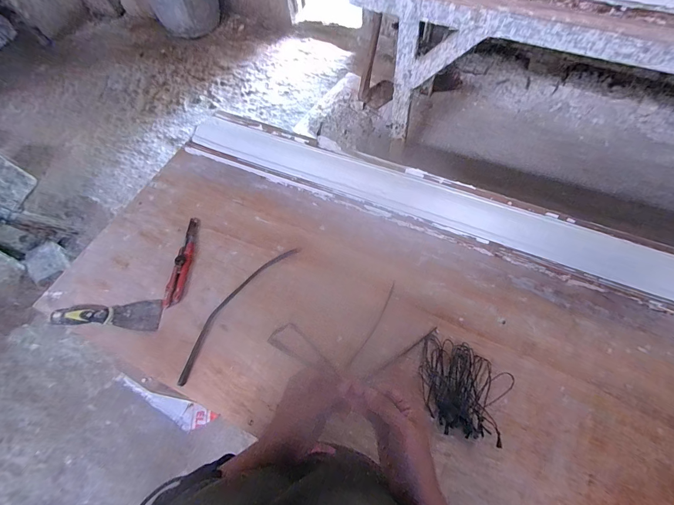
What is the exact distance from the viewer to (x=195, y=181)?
0.75 meters

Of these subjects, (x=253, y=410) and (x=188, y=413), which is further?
(x=188, y=413)

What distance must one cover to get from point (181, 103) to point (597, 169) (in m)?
2.50

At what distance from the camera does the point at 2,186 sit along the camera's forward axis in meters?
1.72

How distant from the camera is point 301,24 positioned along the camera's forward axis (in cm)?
237.2

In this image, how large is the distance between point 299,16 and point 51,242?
2.12m

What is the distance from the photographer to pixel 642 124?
6.261 feet

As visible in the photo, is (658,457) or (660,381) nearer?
(658,457)

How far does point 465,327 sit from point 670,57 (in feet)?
3.60

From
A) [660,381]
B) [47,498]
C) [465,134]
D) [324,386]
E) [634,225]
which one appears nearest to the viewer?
[324,386]

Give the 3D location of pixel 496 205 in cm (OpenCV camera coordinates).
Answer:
(29.9, -8.9, 62.1)

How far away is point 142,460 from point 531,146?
235.9 cm

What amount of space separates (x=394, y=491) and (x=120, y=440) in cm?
134.5

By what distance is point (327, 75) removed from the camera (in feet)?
7.23

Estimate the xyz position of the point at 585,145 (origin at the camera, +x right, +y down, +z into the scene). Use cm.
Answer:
(137.9, -59.4, 183.6)

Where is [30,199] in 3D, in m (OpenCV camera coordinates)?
(-1.702, -0.292, 1.837)

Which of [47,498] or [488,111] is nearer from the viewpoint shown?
[47,498]

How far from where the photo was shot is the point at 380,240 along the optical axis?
66.9 centimetres

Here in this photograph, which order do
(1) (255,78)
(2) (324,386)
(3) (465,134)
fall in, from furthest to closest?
(1) (255,78), (3) (465,134), (2) (324,386)

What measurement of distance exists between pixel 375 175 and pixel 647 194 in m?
1.79

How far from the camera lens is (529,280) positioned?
61.0 centimetres

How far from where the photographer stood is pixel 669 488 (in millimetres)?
458

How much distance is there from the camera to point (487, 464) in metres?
0.47
